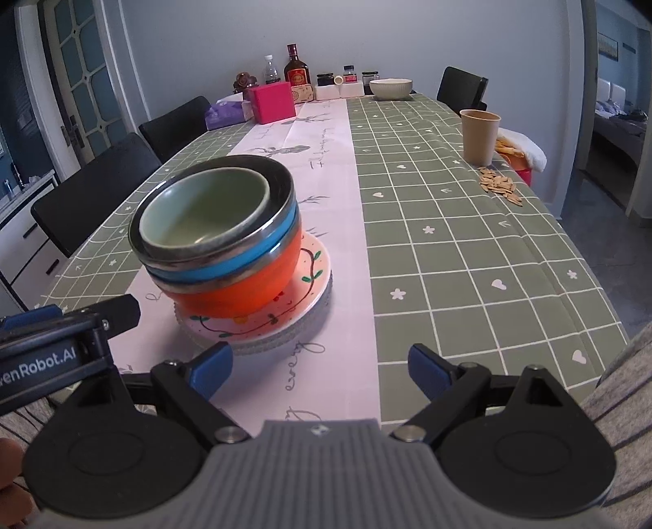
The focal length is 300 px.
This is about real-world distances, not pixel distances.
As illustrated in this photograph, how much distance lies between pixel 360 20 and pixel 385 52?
0.169 m

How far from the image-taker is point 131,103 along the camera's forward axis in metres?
1.101

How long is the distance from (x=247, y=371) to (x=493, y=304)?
0.667ft

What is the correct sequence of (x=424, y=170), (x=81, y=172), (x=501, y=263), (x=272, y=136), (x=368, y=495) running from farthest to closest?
(x=272, y=136)
(x=81, y=172)
(x=424, y=170)
(x=501, y=263)
(x=368, y=495)

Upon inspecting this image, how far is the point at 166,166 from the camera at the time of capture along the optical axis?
68.5 cm

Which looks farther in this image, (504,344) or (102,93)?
(102,93)

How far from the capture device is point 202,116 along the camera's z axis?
3.162 feet

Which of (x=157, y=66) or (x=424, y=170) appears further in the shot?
(x=157, y=66)

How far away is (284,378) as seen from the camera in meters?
0.208

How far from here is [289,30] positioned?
35.38 inches

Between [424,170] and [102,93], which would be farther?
[102,93]

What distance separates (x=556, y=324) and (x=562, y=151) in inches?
58.55

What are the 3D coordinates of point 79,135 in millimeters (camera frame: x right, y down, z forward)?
(-1593, -919, 1375)

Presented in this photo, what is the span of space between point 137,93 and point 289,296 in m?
1.474

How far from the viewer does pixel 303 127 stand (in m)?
0.711

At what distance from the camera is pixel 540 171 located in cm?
85.3

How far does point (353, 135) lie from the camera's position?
604 millimetres

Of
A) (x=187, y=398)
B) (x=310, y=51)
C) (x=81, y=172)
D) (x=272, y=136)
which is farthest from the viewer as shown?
(x=310, y=51)

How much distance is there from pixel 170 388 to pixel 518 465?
0.275 feet

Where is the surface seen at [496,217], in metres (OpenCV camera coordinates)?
(0.207, -0.068, 0.315)

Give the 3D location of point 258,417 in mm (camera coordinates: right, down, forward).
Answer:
(-42, 96, 186)

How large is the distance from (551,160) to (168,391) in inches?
66.76

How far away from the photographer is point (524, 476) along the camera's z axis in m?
0.038
